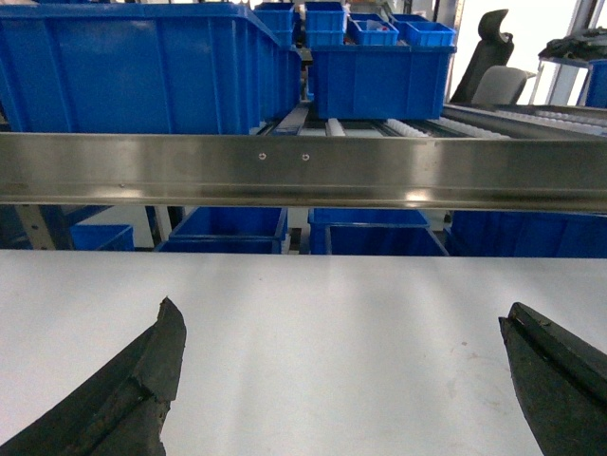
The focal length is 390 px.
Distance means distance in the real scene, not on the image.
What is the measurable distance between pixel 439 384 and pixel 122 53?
54.0 centimetres

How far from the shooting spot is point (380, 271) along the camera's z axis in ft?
1.873

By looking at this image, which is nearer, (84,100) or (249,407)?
(249,407)

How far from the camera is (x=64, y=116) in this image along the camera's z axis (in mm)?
516

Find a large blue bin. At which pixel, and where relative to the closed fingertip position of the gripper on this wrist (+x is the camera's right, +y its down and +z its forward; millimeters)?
(134, 70), offset (-236, -235, 390)

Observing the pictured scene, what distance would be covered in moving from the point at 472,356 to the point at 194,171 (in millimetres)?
415

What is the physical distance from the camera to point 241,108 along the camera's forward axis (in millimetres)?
525

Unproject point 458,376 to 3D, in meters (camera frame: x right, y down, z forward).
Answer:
(0.155, 0.149, 0.402)

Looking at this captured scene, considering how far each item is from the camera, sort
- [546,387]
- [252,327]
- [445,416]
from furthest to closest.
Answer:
1. [252,327]
2. [445,416]
3. [546,387]

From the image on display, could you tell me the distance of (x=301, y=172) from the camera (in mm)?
527

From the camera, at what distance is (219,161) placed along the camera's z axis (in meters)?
0.513

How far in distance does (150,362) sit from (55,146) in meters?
0.536

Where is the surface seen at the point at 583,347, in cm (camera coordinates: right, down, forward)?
(5.9, 2.4, 8.2)

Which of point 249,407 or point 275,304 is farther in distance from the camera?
point 275,304

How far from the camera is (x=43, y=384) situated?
39.1 cm

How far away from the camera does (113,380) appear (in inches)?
2.94

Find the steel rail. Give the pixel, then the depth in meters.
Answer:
[304, 171], 0.526 meters

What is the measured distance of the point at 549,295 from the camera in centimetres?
52.5

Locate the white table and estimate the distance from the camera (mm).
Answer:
(331, 313), 489 mm

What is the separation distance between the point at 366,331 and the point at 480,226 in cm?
68.0
